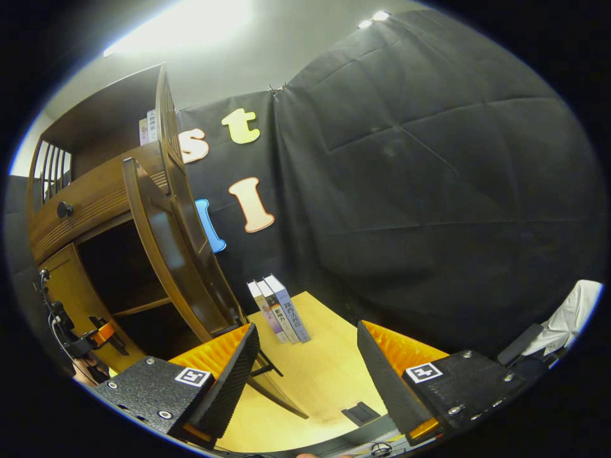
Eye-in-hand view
Distance to pixel (316, 351) exceeds distance to the light wooden table at (304, 381) by how much? I need it in inches. Digits only.
4.6
Distance to pixel (225, 151) exceeds distance to pixel (323, 318) by how much? I need it in inches. Digits only.
13.7
Distance to pixel (317, 227) exceeds distance to pixel (383, 259) by how much? I need it in inches. Digits only.
10.3
